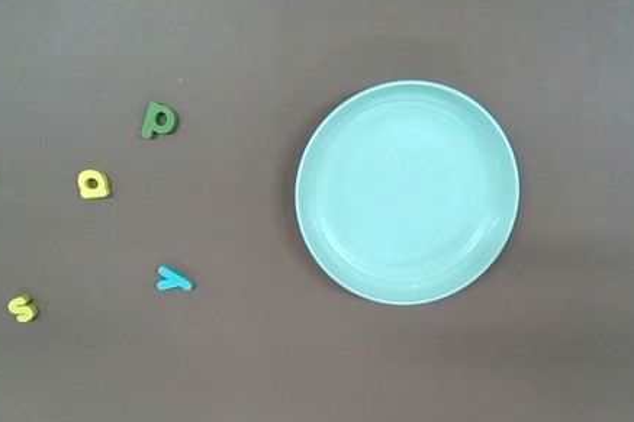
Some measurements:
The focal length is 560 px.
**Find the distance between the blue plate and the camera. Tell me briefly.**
0.512 m.

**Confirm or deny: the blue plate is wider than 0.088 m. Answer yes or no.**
yes

